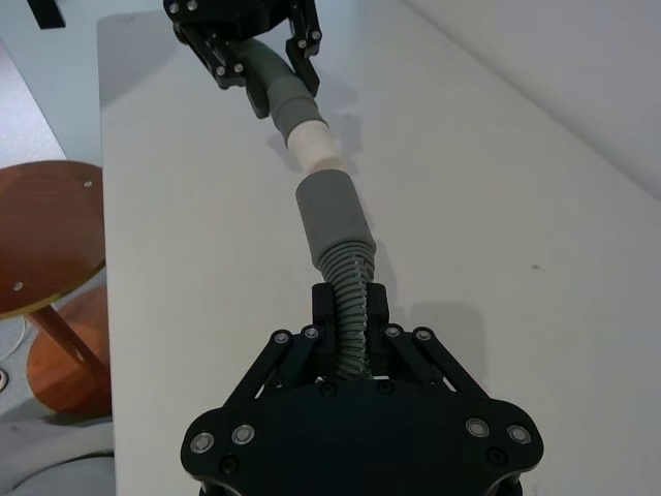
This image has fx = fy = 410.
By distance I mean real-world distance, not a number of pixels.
| distance point x=149, y=277 to point x=634, y=129 | 0.480 metres |
| estimated depth of point x=363, y=467 | 0.095 metres |
| d_depth(point x=83, y=156, point x=528, y=283) | 0.627 metres |
| viewer distance to point x=80, y=321 | 1.136 metres |
